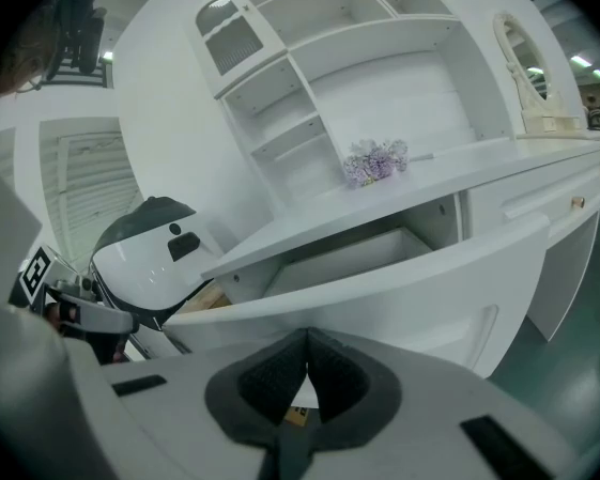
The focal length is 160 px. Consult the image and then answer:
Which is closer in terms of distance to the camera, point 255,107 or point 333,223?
point 333,223

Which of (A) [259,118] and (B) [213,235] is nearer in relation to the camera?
(A) [259,118]

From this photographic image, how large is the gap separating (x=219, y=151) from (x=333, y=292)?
96.6 centimetres

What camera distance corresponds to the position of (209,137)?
29.97 inches

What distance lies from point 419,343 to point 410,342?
1.0cm

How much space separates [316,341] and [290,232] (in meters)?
0.145

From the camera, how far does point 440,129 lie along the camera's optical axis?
1.559ft

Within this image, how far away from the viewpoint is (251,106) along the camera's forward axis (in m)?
0.578

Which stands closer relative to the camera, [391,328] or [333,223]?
[391,328]

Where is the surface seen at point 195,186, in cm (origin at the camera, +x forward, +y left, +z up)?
(89.6, 65.0, 33.8)

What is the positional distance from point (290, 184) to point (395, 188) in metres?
0.630

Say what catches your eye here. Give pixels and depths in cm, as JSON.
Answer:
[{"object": "panel", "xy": [394, 291], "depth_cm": 9.0}]

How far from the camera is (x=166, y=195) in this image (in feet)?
3.206

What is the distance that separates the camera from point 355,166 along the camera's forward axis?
33.9 cm

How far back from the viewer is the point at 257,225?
2.920 feet

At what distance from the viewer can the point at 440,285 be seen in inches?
3.20

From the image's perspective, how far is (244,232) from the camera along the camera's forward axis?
929mm

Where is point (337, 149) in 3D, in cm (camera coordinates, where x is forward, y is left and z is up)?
(45.0, -11.0, 27.6)
